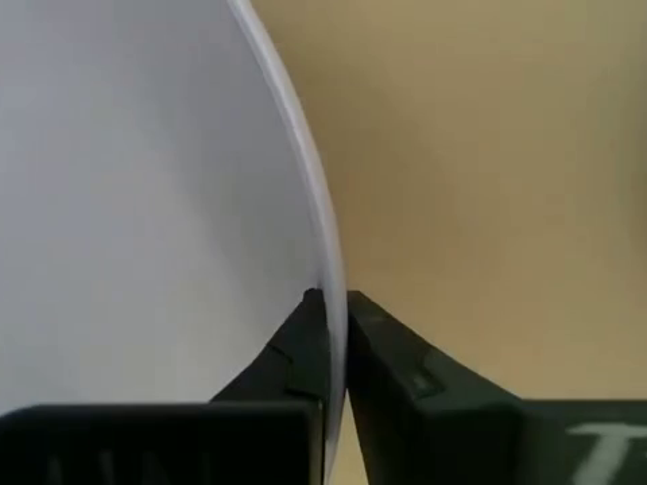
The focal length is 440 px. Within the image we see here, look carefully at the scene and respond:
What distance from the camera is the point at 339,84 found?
0.456ft

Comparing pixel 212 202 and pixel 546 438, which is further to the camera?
pixel 212 202

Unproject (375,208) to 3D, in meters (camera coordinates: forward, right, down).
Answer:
(0.145, 0.017, -0.011)

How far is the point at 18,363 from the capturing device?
14.4 cm

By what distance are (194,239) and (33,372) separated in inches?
3.06

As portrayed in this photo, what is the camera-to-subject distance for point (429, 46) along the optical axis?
5.15 inches

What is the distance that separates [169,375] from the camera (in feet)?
0.43

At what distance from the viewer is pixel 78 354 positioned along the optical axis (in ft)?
0.46

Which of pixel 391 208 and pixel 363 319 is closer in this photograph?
pixel 363 319

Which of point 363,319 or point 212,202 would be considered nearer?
point 363,319

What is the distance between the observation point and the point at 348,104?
140mm

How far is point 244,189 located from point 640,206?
10.6 centimetres

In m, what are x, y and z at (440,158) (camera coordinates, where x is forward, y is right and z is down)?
(0.137, 0.036, -0.026)

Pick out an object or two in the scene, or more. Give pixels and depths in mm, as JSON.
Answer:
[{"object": "plate", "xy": [78, 202], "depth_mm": 134}]

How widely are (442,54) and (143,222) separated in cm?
10.3

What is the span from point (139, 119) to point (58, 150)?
3.2cm

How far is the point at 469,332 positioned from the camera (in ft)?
0.47

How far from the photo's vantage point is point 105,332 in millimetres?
138
